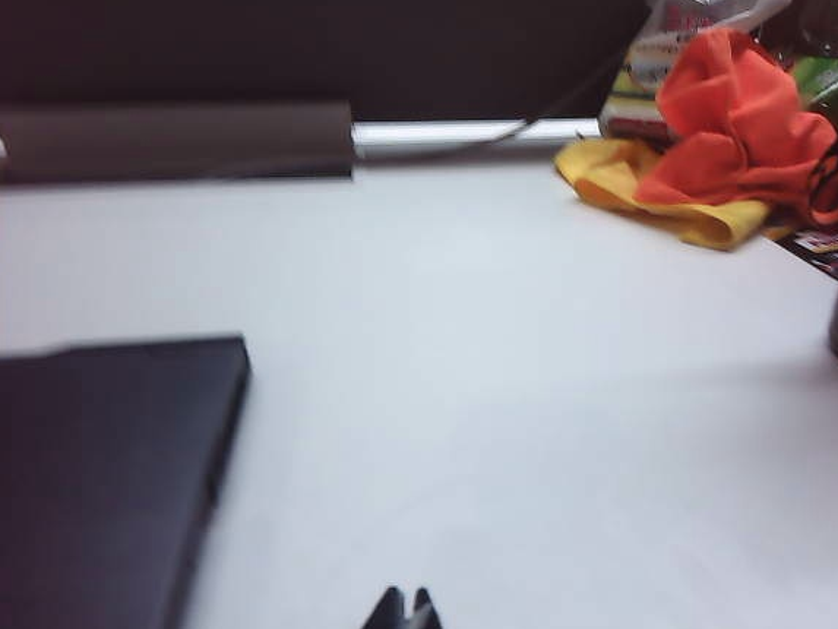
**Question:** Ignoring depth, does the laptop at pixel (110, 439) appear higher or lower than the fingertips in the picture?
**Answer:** Higher.

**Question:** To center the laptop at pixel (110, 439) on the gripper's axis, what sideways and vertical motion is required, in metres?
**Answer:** Left 0.158m, down 0.122m.

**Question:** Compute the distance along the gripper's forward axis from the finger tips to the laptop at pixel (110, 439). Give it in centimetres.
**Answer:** 17.1cm.

